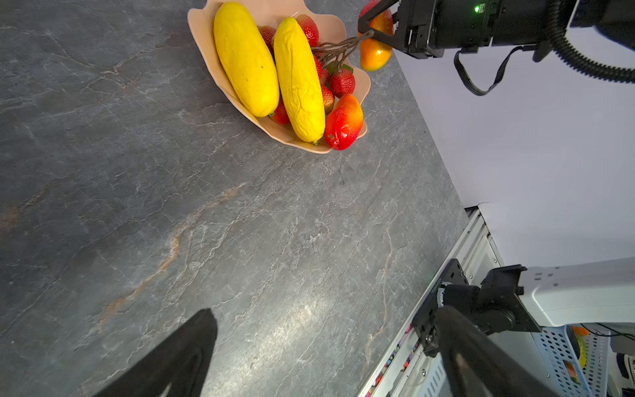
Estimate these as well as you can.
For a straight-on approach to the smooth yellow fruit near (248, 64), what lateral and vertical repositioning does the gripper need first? 7.5 cm left; 9.8 cm up.
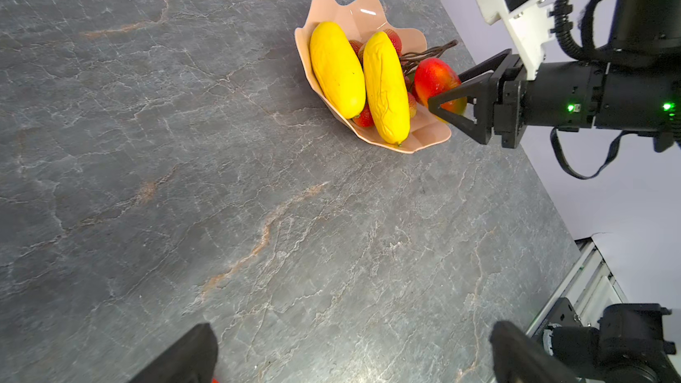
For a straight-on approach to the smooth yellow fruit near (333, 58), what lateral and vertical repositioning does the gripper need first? 1.2 cm left; 6.3 cm up.
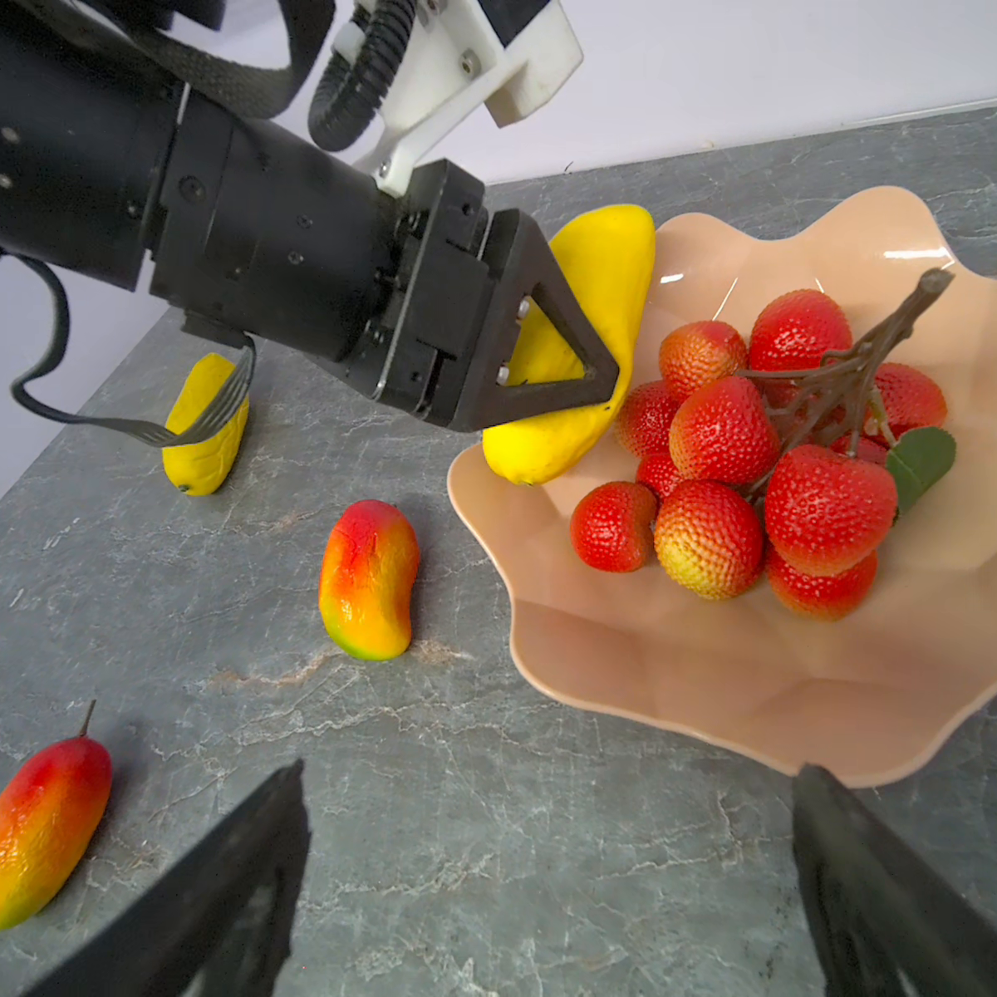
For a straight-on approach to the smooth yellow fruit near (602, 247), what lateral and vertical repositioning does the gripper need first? 2.6 cm right; 6.3 cm up.
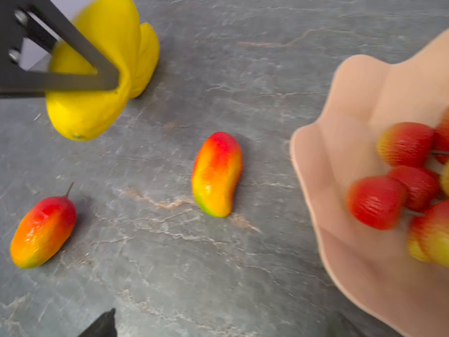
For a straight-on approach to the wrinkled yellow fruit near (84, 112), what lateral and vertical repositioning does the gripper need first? 10.2 cm left; 5.2 cm up.
